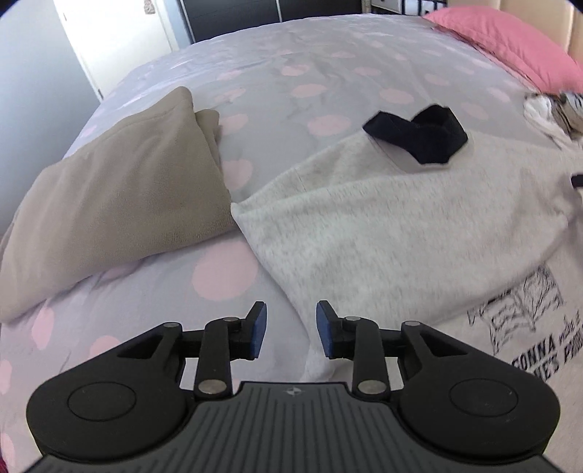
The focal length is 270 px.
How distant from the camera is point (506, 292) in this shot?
217 millimetres

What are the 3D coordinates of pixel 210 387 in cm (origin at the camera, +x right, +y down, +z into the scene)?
(-2.1, 3.7, 6.1)

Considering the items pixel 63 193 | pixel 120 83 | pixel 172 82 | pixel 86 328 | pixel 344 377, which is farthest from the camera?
pixel 120 83

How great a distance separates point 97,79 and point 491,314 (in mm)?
2897

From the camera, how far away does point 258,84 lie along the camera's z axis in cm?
55.4

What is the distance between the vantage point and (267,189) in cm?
29.8

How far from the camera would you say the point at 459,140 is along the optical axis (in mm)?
296

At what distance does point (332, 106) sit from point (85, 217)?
0.444 m

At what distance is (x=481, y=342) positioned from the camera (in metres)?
0.194

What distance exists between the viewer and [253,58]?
2.253 feet

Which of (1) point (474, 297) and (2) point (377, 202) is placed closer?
(1) point (474, 297)

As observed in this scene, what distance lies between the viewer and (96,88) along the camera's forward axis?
171.6cm

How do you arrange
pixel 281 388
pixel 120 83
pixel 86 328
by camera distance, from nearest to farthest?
pixel 281 388 → pixel 86 328 → pixel 120 83

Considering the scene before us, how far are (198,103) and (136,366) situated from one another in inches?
24.85

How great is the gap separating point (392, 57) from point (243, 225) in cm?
68.3

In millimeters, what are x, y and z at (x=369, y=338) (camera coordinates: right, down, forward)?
(27, 33, 87)

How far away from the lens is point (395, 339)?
91mm

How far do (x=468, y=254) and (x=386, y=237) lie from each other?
0.089 metres

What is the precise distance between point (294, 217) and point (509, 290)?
9.77 inches

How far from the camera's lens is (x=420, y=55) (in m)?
0.612

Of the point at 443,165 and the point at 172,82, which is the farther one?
the point at 172,82

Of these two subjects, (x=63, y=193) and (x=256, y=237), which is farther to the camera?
(x=63, y=193)

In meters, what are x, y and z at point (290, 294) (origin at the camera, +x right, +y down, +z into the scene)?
(-0.001, 0.044, 0.232)
